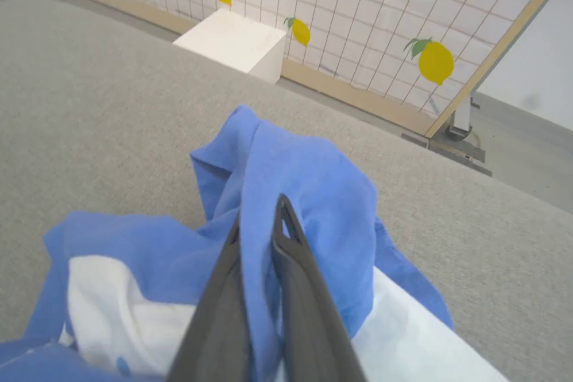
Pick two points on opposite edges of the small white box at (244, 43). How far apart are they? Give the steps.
Physical size: about 25.7 cm
Opposite edges: (197, 25), (282, 58)
Apparent size = sqrt((282 - 197)^2 + (58 - 25)^2) = 91 px
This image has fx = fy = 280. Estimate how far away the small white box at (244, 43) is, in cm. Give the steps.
Depth = focal length * physical size / apparent size = 280 * 25.7 / 91 = 79.1 cm
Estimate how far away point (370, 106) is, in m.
0.821
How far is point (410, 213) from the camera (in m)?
0.233
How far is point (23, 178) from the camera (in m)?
0.221
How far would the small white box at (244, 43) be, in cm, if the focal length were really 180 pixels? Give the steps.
Depth = focal length * physical size / apparent size = 180 * 25.7 / 91 = 50.8 cm
